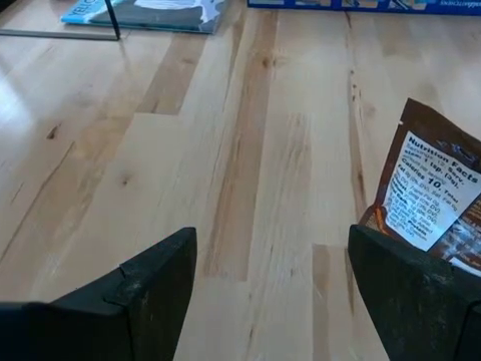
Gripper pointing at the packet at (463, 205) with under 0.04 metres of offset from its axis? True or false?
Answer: False.
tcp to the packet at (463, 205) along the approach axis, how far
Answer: About 4.1 centimetres.
